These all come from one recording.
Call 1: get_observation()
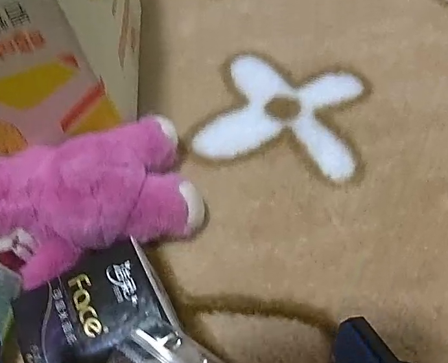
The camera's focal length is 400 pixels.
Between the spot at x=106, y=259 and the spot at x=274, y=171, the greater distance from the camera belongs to the spot at x=274, y=171.
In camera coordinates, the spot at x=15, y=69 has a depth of 0.147 m.
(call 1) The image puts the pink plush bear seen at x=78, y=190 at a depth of 0.151 m.
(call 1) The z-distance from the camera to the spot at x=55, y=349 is 0.136 m.
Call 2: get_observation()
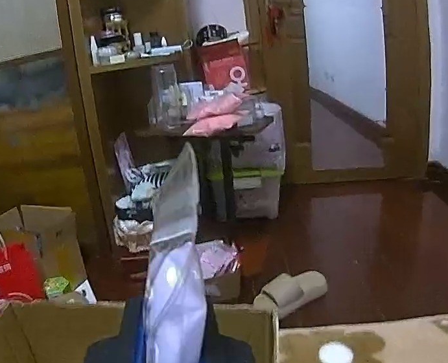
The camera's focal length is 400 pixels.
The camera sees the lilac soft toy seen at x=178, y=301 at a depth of 0.089 m.
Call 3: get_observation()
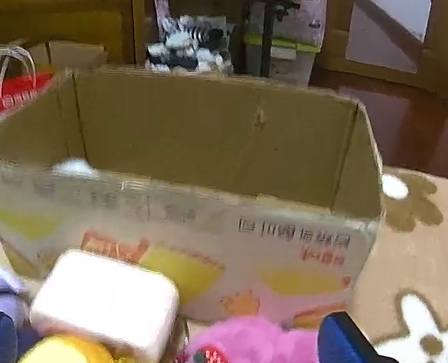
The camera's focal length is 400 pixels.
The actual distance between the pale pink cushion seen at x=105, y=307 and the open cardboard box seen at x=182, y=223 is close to 0.065 m.
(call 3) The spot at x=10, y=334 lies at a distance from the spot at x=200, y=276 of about 0.137 m.
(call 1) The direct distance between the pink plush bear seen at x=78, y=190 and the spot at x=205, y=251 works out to 0.061 m.
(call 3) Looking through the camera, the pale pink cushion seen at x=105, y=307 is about 0.206 m away.
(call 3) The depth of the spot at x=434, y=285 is 0.286 m.
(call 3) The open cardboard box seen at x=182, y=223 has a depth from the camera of 0.202 m.
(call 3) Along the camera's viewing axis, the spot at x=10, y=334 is 0.096 m out.
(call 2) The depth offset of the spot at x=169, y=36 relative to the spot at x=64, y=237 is 0.229 m.
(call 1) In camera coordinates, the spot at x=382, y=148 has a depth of 0.189 m.
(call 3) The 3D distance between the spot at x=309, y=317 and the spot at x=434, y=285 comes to 0.134 m.
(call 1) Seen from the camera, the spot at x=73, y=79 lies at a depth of 0.159 m.
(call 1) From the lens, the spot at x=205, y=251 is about 0.174 m away.
